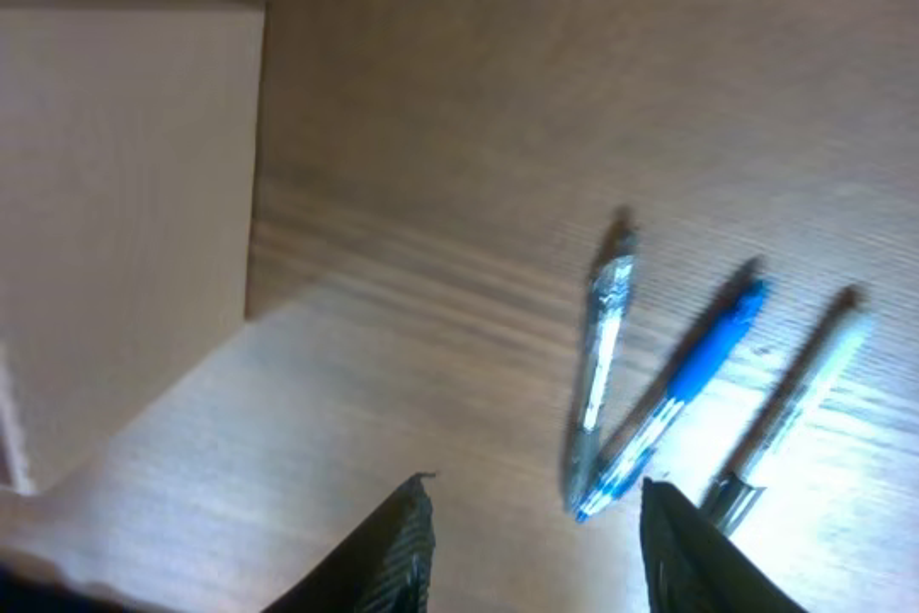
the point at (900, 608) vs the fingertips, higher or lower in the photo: Lower
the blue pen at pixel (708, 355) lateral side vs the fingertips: Right
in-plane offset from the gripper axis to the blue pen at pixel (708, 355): Right: 0.063 m; down: 0.033 m
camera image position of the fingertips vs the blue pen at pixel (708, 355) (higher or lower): Lower
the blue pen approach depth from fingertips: 0.110 m
